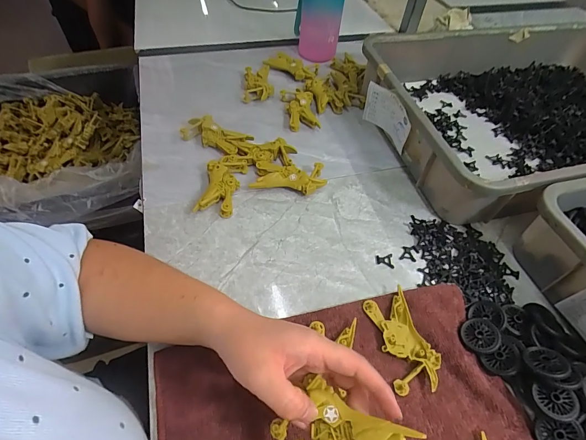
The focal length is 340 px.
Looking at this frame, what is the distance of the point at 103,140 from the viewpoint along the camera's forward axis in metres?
0.793

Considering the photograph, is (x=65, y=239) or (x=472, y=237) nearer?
(x=65, y=239)

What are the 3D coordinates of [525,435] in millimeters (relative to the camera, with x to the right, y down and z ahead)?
(215, 199, 315)

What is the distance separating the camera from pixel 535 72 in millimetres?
703

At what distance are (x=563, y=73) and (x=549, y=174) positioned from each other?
47.3cm

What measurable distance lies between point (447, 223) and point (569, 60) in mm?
568

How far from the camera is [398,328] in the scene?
362 mm

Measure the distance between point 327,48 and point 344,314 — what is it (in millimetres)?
545

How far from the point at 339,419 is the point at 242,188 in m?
0.327

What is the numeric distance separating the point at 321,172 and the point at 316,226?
0.096 meters

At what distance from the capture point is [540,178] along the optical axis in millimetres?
395

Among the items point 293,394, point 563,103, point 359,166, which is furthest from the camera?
point 563,103

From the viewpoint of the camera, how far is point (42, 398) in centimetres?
22.2

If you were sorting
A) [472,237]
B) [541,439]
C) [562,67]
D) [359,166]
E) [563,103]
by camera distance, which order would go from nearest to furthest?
[541,439], [472,237], [359,166], [563,103], [562,67]

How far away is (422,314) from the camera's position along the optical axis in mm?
373

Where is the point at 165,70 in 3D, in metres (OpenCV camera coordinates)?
(-0.263, -0.309, 0.705)

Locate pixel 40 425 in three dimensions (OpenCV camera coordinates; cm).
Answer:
(-15.6, 12.7, 21.1)

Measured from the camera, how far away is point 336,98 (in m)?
0.605

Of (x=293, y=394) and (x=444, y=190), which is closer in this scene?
(x=293, y=394)

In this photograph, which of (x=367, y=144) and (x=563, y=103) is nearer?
(x=367, y=144)

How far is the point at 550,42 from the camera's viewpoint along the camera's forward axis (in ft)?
2.253

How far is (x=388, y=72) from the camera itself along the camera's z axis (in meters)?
0.514

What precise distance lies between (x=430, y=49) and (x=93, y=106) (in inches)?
32.48
